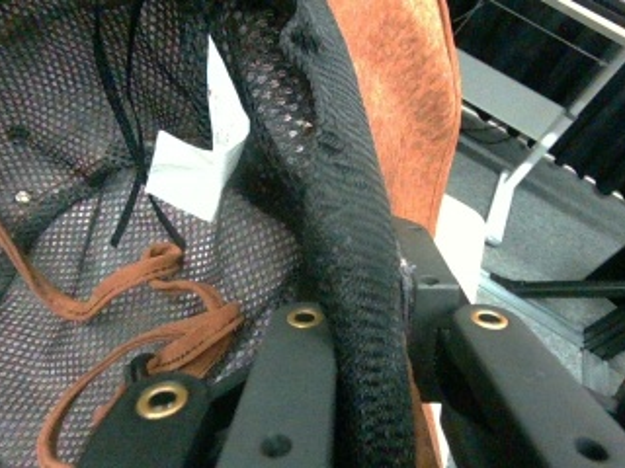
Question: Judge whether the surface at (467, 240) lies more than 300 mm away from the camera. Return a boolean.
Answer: True

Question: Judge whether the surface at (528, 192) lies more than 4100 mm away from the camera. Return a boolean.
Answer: False

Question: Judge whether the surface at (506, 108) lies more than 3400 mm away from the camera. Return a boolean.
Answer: False

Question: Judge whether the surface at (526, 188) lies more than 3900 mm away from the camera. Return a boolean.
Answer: False

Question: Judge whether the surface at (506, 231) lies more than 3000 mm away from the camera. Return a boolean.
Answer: False

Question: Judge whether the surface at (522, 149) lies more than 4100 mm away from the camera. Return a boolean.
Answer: False

